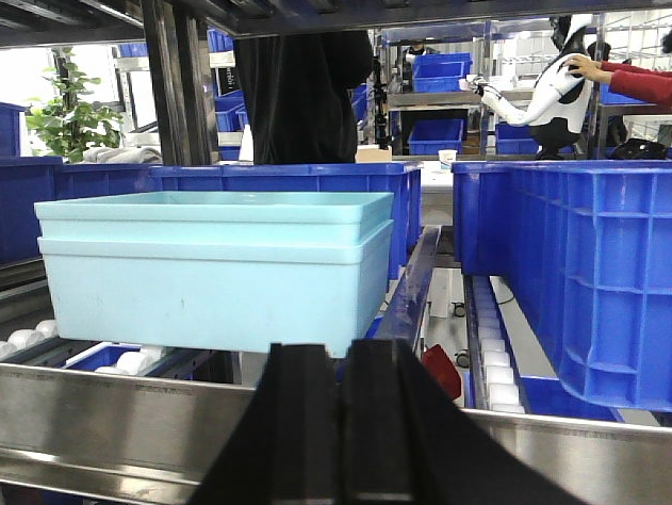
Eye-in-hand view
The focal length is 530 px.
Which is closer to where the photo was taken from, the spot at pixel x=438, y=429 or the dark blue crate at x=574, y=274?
The spot at pixel x=438, y=429
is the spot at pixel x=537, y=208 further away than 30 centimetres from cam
Yes
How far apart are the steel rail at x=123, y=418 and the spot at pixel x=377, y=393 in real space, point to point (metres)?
0.335 metres
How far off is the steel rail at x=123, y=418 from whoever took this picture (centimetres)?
38.3 centimetres
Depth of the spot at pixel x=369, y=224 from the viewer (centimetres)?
47.5 centimetres
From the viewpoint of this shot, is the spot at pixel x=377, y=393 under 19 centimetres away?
Yes
